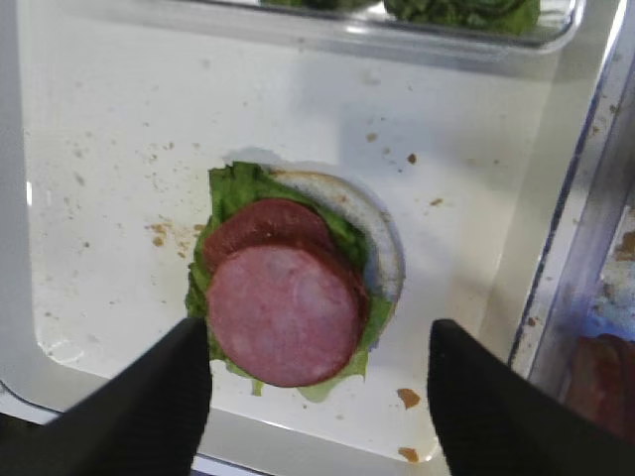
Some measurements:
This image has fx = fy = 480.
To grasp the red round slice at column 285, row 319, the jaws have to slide left.
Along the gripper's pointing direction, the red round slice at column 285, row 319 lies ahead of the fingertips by 7 centimetres.
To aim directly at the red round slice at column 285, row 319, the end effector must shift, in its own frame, down.
